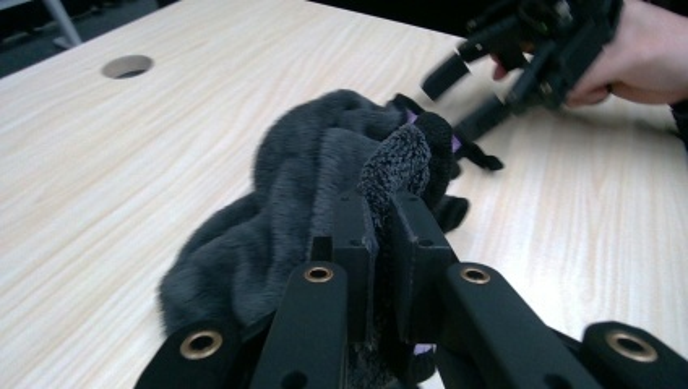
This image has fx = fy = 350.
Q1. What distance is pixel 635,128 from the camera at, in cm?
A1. It's roughly 31.8cm from the lens.

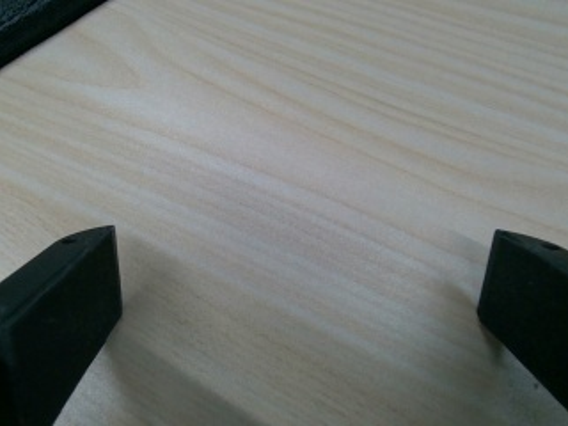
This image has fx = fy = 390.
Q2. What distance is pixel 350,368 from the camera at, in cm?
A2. It's roughly 9.1cm from the lens.

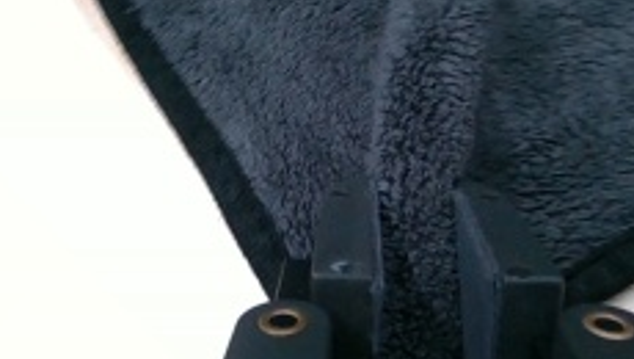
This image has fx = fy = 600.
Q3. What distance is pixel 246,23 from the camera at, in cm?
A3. It's roughly 14.9cm from the lens.

